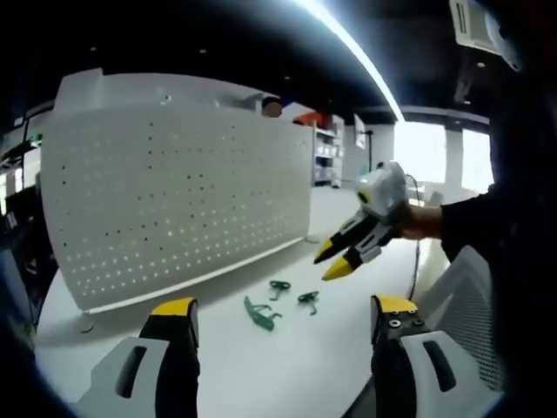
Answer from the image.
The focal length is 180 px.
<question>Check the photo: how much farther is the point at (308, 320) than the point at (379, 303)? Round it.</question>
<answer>19 cm</answer>
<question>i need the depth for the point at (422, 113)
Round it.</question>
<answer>361 cm</answer>
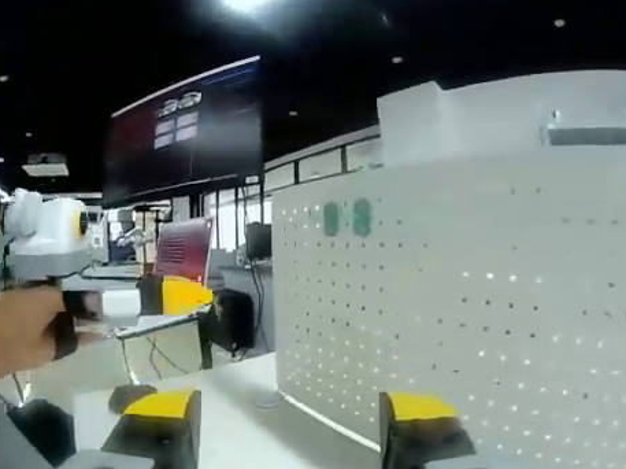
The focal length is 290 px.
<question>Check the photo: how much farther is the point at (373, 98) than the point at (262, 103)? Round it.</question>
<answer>245 cm</answer>
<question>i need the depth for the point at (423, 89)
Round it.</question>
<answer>264 cm</answer>
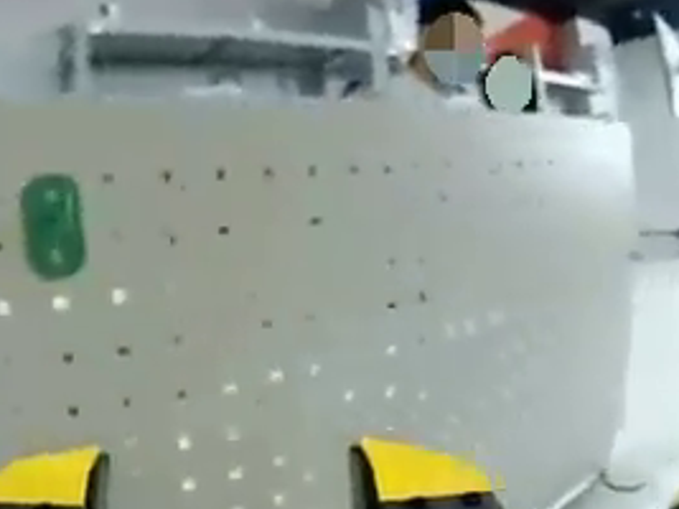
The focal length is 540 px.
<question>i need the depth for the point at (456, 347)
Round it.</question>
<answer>35 cm</answer>
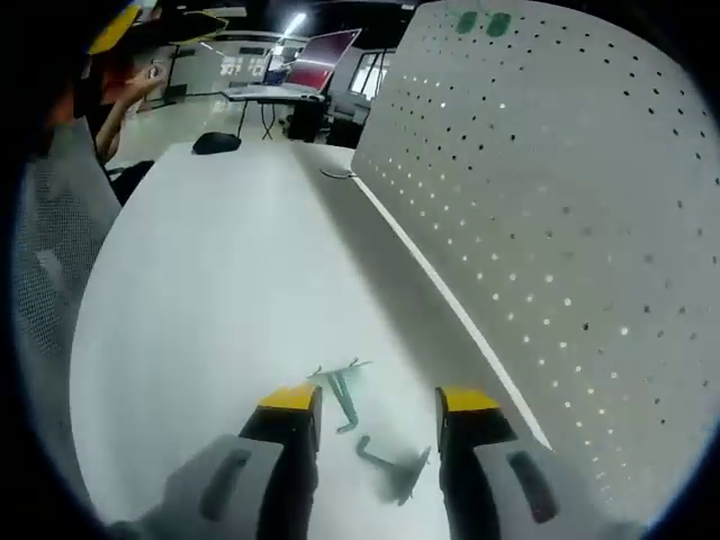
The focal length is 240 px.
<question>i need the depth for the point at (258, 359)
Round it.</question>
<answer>14 cm</answer>
